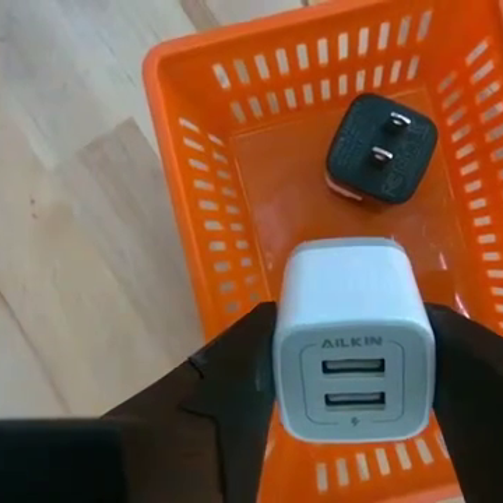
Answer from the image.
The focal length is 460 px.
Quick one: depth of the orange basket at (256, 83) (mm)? That's 156 millimeters.
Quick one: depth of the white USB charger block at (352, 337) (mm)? That's 87 millimeters.
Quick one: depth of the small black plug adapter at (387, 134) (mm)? That's 149 millimeters.
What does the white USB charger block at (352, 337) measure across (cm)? The white USB charger block at (352, 337): about 3.1 centimeters.
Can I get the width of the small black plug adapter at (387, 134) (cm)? 3.1 centimeters or so.
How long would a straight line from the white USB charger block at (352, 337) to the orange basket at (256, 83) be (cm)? Looks like 10.5 centimeters.
